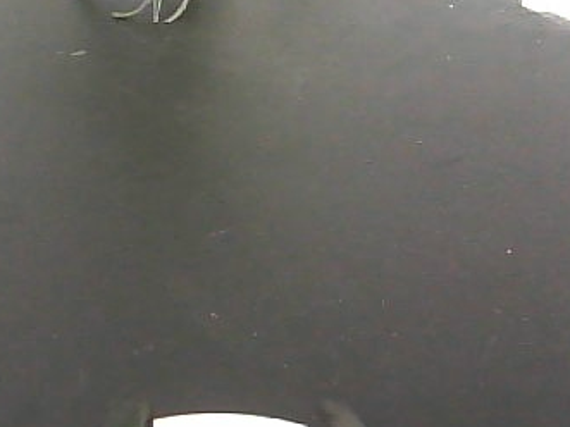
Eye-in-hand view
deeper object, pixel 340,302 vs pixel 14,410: pixel 340,302
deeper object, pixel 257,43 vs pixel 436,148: pixel 257,43
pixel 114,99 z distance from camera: 28.8in
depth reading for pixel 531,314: 21.0in
